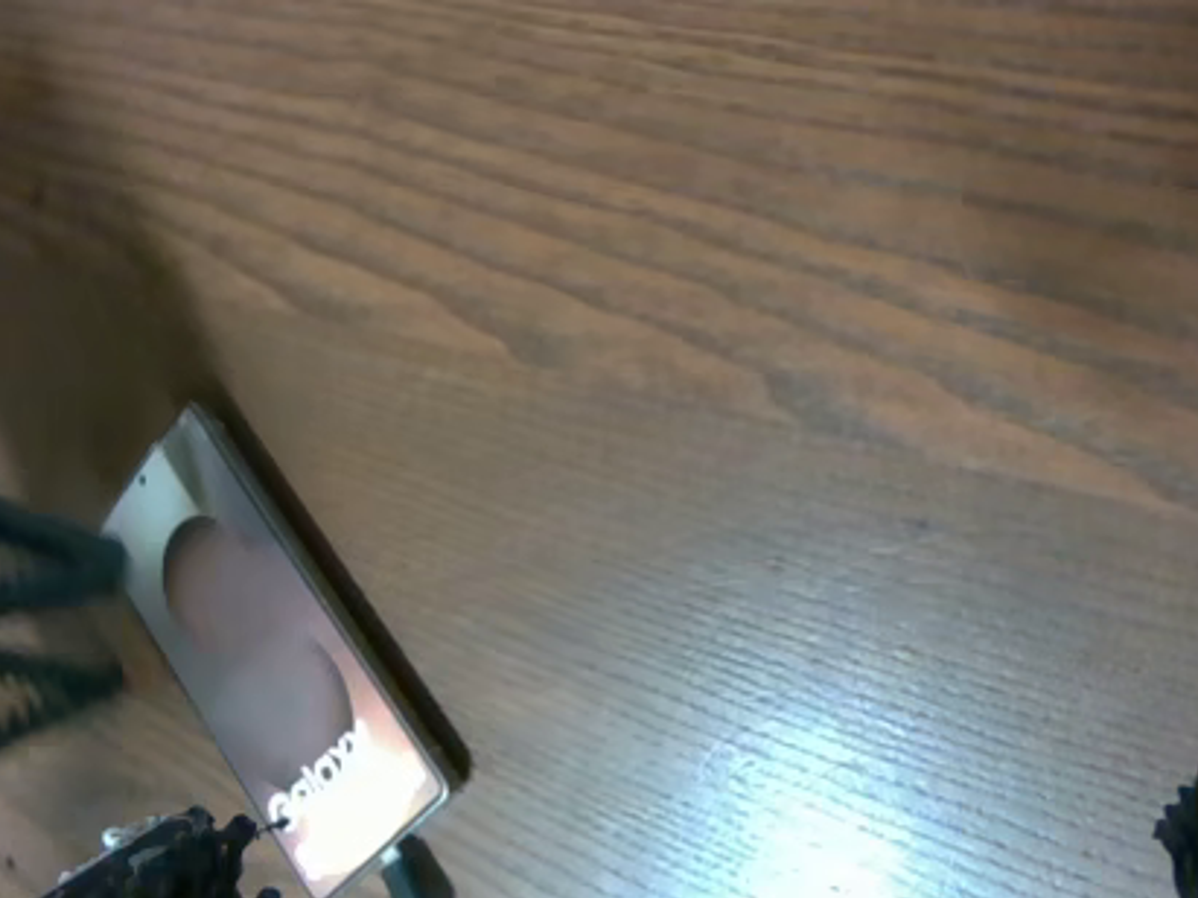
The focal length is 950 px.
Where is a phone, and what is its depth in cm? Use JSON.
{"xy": [295, 695], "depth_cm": 30.9}
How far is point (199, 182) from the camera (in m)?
0.329
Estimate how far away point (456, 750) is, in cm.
29.7
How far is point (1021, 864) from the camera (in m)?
0.230
